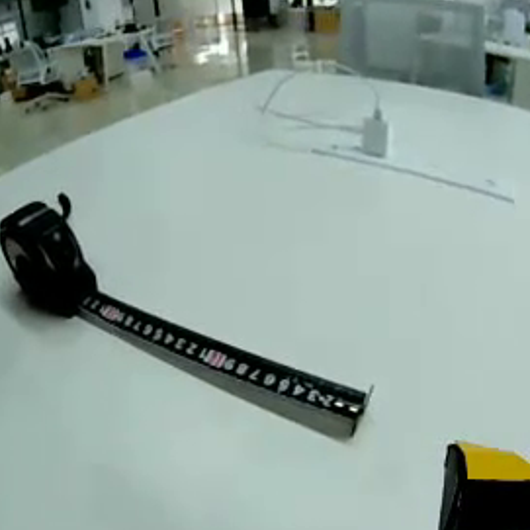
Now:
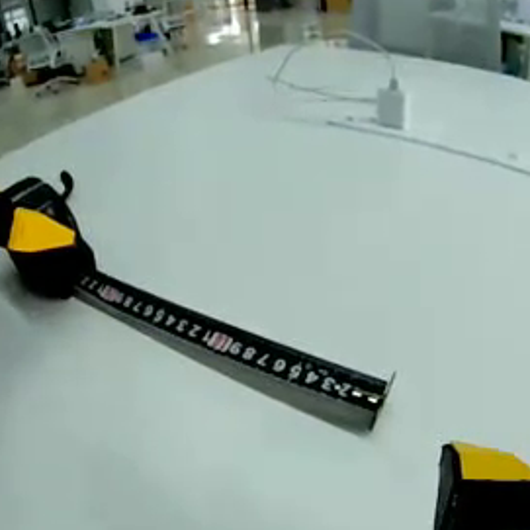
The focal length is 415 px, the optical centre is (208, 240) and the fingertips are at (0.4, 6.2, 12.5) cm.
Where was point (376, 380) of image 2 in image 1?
[356, 391]
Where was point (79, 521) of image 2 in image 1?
[83, 521]
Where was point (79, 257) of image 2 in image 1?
[82, 278]
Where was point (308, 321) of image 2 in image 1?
[294, 340]
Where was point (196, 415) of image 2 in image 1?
[193, 425]
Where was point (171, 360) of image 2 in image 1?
[168, 375]
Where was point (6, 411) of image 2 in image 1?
[10, 420]
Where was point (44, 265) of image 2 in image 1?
[48, 285]
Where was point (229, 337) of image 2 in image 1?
[223, 354]
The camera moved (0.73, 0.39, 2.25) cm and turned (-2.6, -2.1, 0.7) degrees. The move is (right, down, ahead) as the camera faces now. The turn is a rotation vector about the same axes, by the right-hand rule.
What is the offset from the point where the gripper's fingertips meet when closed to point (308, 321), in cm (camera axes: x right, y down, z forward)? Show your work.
In image 1: (294, 340)
Lens distortion: small
Without the rotation = (294, 340) rotated by (2.6, 2.1, -0.7) degrees = (310, 320)
Shift in x = 310 - 308 = 2 px, too small to triangulate
Depth ≈ 26.3 cm
Right of the camera ≈ 6.5 cm
Down from the camera ≈ 5.3 cm
From the fingertips = (right, down, depth) - fingertips = (6.5, 5.3, 26.3) - (0.4, 6.2, 12.5) = (6.1, -0.9, 13.8) cm
Between the fingers? no
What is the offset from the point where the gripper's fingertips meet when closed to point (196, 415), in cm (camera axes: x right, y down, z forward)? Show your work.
In image 1: (193, 425)
Lens distortion: large, but it mostly cancels out here
Without the rotation = (193, 425) rotated by (2.6, 2.1, -0.7) degrees = (210, 403)
Shift in x = 210 - 196 = 14 px
Pixels from centre = 210 - 208 = 2 px
Depth = (focal length * move right - pixels from centre * move ahead) / shift = (415 * 0.73 - 2 * 2.25) / 14 = (302.95 - 4.5) / 14 = 298.45 / 14 = 21.3 cm
Right of the camera ≈ -0.6 cm
Down from the camera ≈ 9.6 cm
From the fingertips = (right, down, depth) - fingertips = (-0.6, 9.6, 21.3) - (0.4, 6.2, 12.5) = (-1.0, 3.4, 8.8) cm
Between the fingers? no
